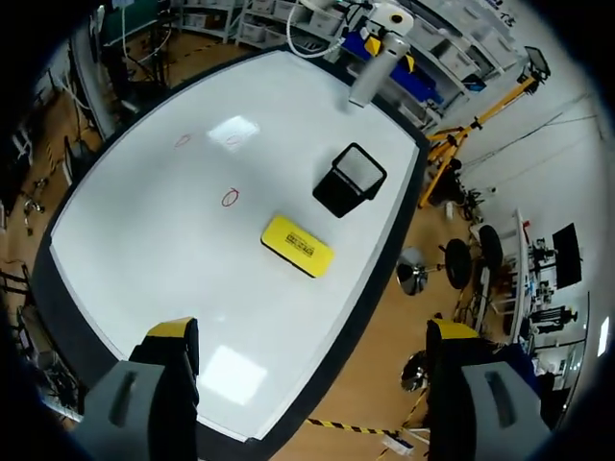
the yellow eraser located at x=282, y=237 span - 107 millimeters
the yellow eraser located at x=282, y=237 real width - 53 millimeters
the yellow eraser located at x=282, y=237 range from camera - 296 millimeters
